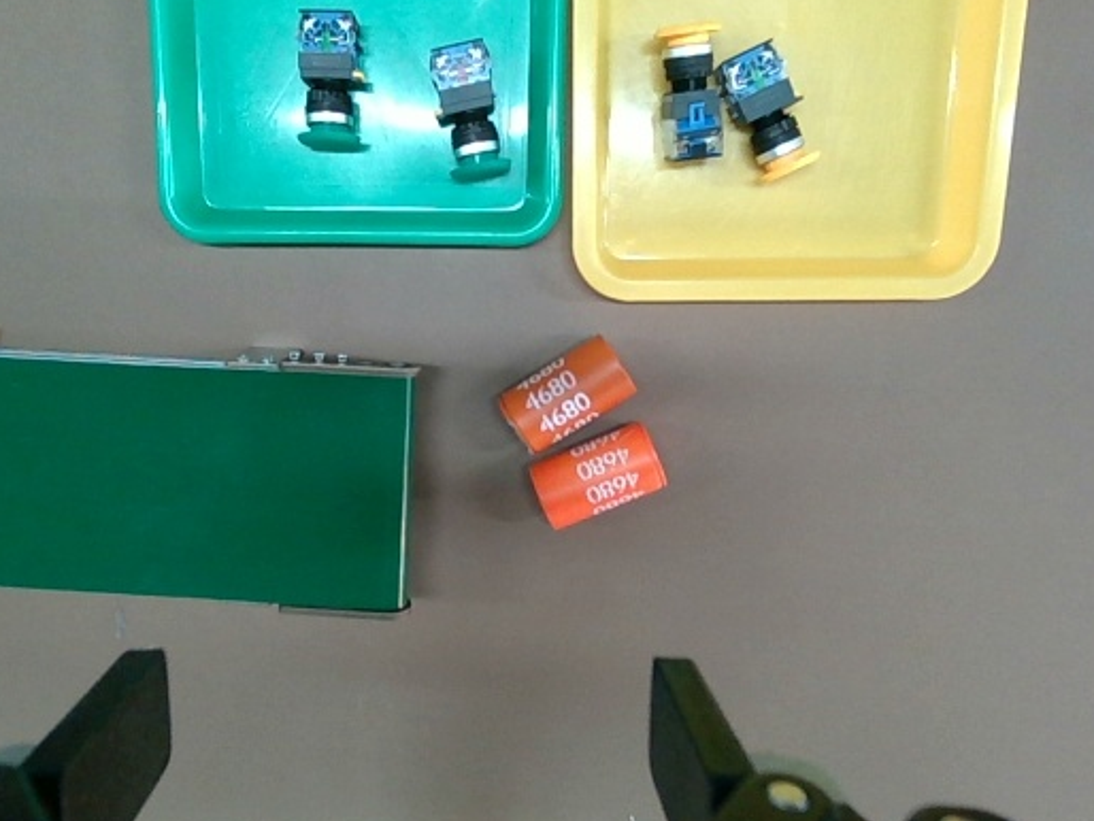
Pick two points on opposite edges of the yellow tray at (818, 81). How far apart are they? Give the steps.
True size: about 26.8 cm
Edge pixels: (573, 81), (1016, 81)
Apparent size = 1016 - 573 = 443 px
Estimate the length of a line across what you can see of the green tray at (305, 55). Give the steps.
True size: about 25.1 cm
Edge pixels: (154, 55), (565, 55)
Apparent size = 565 - 154 = 411 px
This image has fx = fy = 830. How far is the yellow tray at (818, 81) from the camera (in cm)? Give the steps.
Distance from the camera = focal length * true size / apparent size = 830 * 26.8 / 443 = 50.2 cm
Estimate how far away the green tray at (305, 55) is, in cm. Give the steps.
Distance from the camera = focal length * true size / apparent size = 830 * 25.1 / 411 = 50.7 cm
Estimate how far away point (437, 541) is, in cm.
58.2
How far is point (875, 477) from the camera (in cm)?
56.5
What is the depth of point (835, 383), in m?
0.554
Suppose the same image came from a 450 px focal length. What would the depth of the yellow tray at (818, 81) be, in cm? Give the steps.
Distance from the camera = focal length * true size / apparent size = 450 * 26.8 / 443 = 27.2 cm
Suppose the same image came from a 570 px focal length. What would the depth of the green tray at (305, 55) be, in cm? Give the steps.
Distance from the camera = focal length * true size / apparent size = 570 * 25.1 / 411 = 34.8 cm
